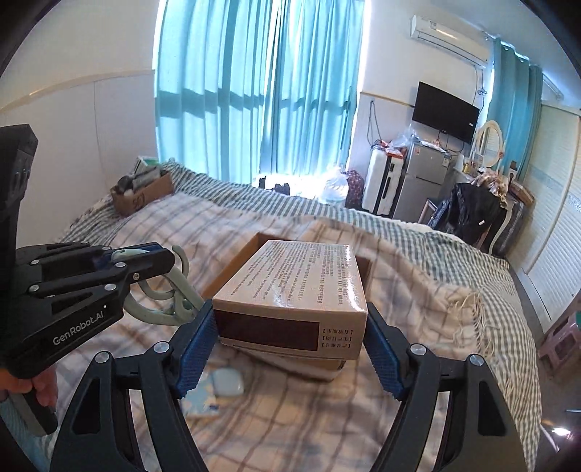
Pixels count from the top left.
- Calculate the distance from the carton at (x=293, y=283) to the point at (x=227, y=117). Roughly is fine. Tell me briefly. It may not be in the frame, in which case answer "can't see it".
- Best guess: 1.7 metres.
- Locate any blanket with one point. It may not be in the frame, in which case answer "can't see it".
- (x=363, y=399)
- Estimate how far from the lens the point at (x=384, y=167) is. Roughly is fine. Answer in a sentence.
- That's 1.8 metres.
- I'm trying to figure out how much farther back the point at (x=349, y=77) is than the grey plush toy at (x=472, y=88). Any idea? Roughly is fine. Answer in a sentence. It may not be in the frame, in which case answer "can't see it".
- can't see it
